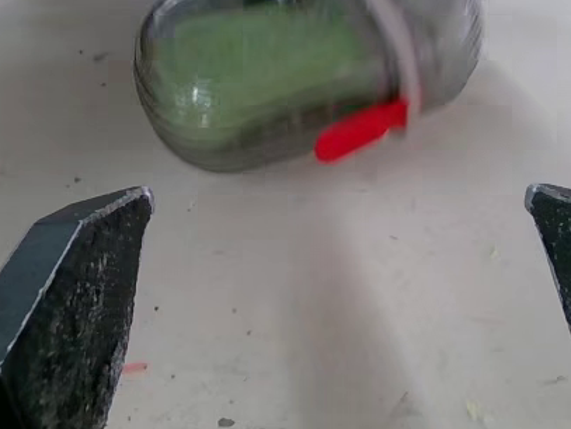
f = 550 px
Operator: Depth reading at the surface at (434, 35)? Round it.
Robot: Roughly 0.17m from the viewpoint.
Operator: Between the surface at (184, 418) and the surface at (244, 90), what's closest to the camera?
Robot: The surface at (184, 418), by the look of it.
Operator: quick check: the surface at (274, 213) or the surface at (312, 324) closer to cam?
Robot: That's the surface at (312, 324).
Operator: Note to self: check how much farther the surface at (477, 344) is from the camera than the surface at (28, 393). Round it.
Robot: 0.10m behind.
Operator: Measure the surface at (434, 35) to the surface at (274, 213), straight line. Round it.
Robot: Around 0.08m, point to point.
